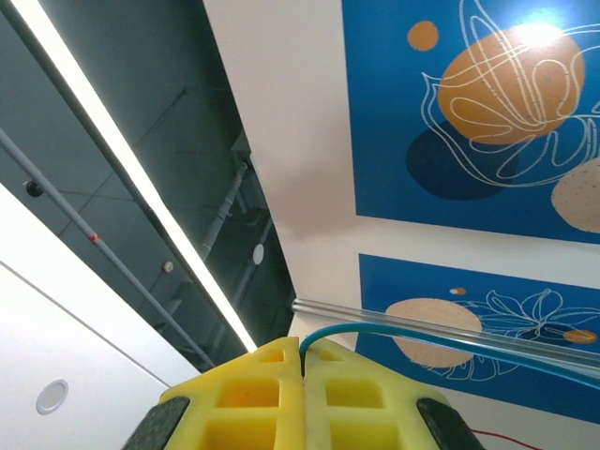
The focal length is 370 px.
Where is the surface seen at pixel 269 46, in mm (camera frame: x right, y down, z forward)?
(-39, -247, 506)

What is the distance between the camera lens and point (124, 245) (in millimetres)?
3030

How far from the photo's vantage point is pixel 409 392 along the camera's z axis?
0.215 feet

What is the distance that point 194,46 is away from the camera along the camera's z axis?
3333mm

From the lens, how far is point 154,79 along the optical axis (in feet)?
9.86

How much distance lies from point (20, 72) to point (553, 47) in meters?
2.64

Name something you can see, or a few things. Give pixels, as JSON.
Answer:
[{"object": "grey-blue cable", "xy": [422, 336]}]

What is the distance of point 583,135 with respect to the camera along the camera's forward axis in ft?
1.53

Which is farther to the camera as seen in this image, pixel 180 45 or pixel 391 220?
pixel 180 45

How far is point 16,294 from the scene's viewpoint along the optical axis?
137.8 centimetres

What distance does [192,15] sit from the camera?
10.645 ft

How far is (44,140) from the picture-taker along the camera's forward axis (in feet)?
7.56

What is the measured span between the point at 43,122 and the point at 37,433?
176.3 centimetres

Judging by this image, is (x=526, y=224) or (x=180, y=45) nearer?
(x=526, y=224)

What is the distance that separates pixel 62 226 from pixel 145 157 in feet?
2.91

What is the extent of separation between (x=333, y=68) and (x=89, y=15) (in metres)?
2.70

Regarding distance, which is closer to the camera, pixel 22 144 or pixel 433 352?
pixel 433 352

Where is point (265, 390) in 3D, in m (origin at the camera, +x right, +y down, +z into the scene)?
(-0.006, 0.033, 0.073)
